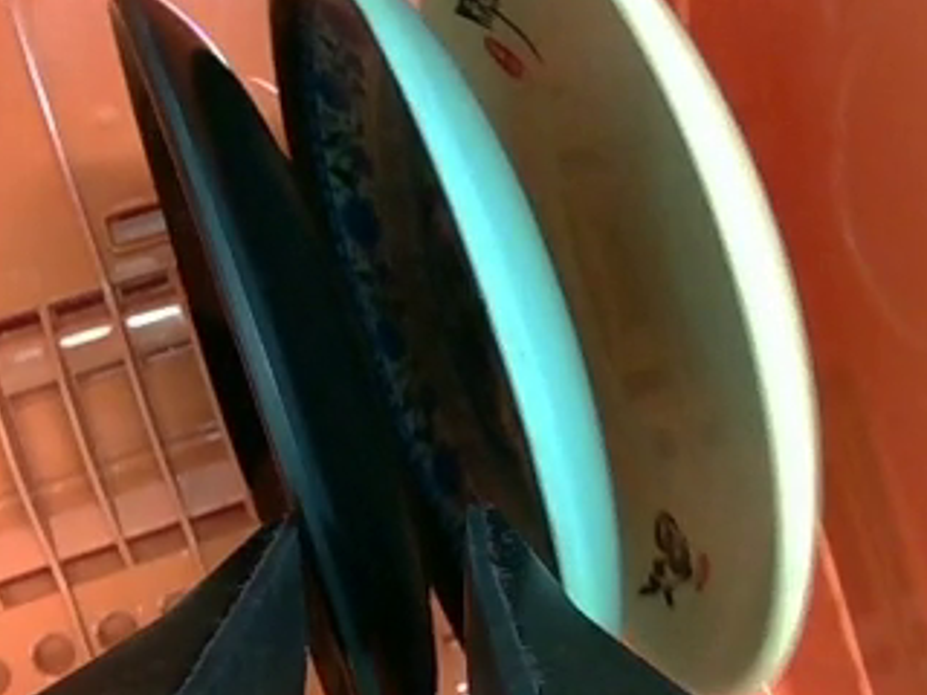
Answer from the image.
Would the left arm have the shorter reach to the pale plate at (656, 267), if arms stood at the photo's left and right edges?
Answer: no
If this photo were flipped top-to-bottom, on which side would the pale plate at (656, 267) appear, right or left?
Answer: right
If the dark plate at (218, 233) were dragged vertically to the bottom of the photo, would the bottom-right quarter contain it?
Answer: no
